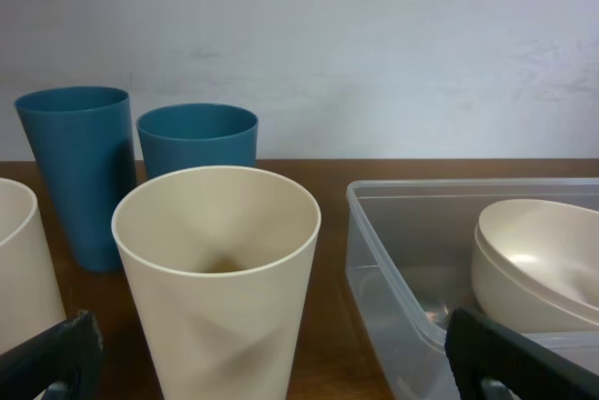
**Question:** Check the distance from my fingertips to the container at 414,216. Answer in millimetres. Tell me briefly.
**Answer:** 297 mm from the fingertips.

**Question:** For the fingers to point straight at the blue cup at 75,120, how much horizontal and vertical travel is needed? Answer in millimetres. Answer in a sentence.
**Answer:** The move is 158 mm to the left and 6 mm up.

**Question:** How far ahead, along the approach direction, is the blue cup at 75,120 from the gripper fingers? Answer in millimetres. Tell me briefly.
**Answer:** 207 mm forward.

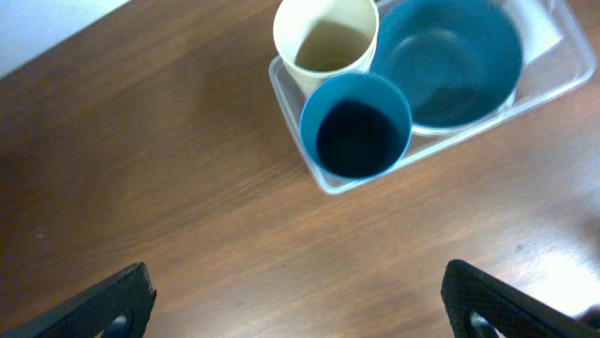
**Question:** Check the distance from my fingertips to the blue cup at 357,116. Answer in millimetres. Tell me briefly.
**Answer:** 303 mm from the fingertips.

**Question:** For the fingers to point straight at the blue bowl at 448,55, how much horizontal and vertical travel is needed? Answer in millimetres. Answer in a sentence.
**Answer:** The move is 198 mm to the right and 30 mm up.

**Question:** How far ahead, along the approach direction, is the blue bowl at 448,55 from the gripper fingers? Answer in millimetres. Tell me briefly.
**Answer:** 364 mm forward.

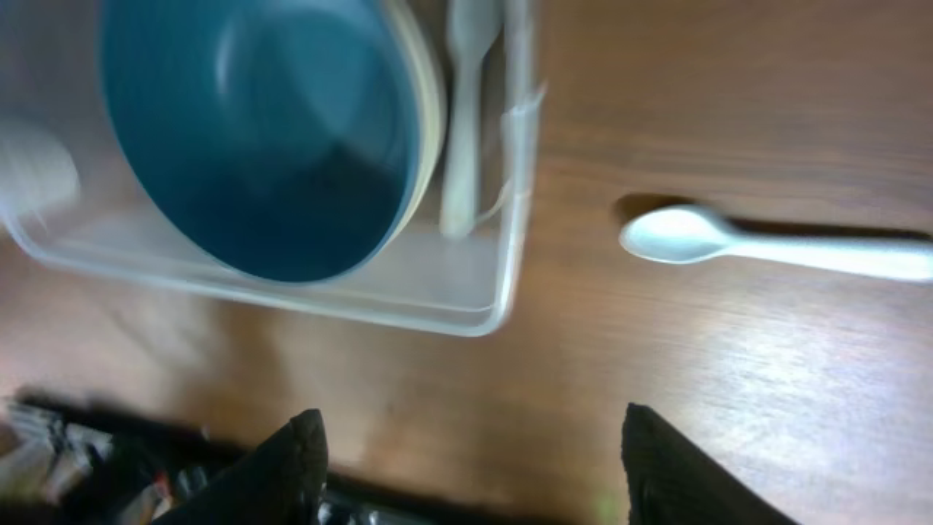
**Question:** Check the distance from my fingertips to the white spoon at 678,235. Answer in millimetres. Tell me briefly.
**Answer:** 228 mm from the fingertips.

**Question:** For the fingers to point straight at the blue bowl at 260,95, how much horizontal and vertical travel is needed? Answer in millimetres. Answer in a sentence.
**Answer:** The move is 126 mm to the left and 43 mm up.

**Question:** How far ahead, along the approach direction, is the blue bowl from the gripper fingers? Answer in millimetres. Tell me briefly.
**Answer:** 233 mm forward.

